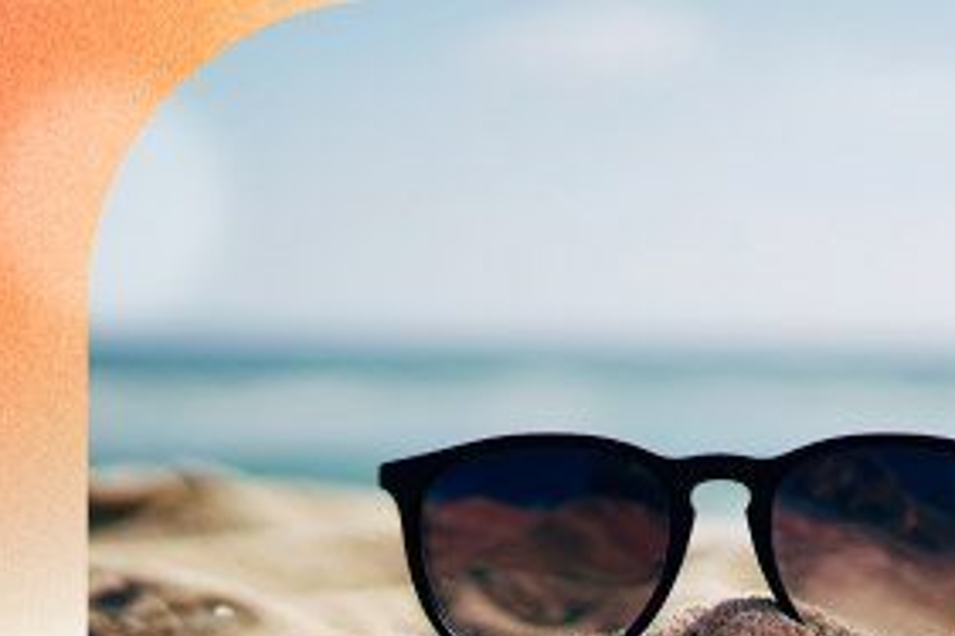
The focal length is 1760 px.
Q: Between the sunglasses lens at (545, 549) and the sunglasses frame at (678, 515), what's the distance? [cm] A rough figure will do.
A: 3 centimeters
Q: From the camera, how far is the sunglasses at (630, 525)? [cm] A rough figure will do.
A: 37 centimeters
